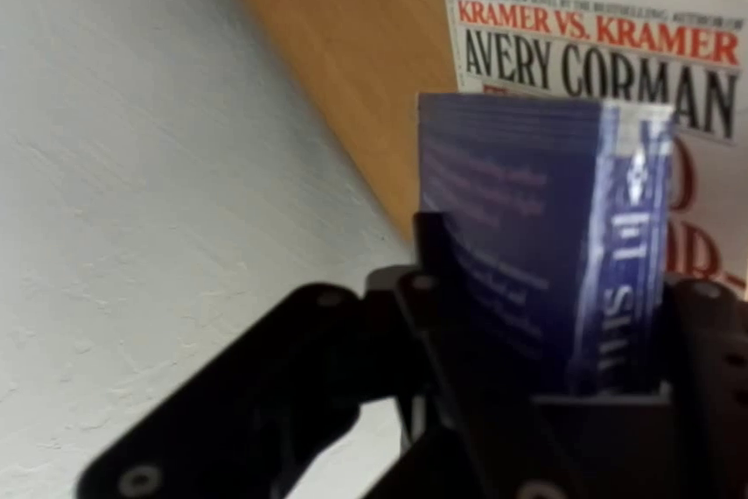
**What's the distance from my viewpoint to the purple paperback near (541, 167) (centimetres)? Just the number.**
12.0

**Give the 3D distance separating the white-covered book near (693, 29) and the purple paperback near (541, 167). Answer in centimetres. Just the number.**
5.6

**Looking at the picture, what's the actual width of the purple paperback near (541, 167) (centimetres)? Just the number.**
4.4

